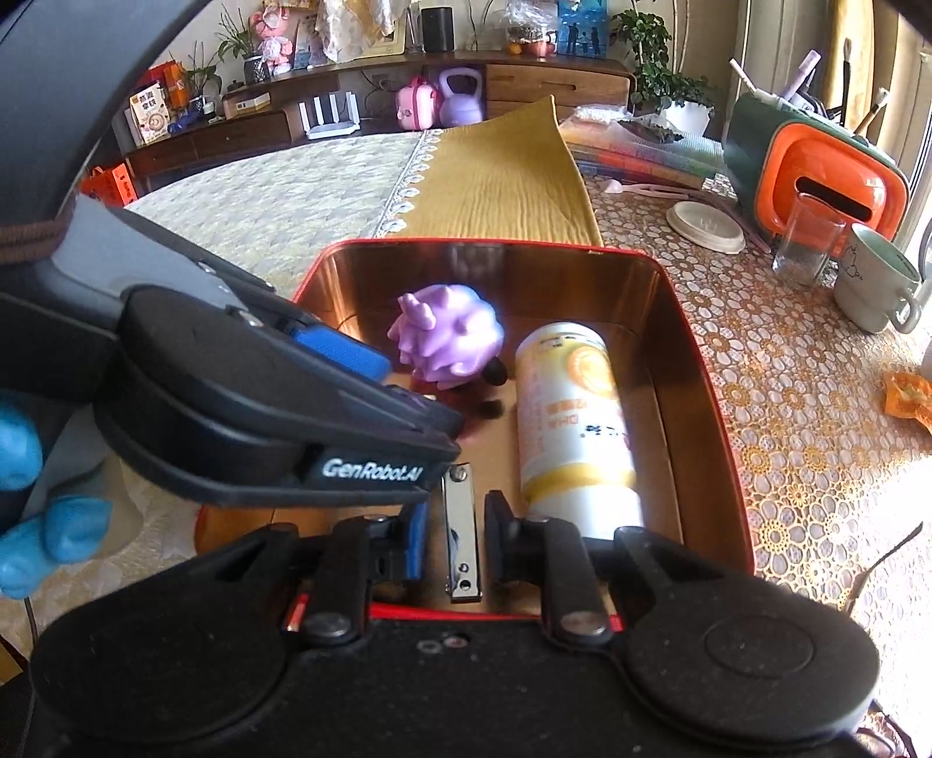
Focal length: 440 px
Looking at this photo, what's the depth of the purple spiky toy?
18.8 cm.
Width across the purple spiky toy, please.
4.8 cm.
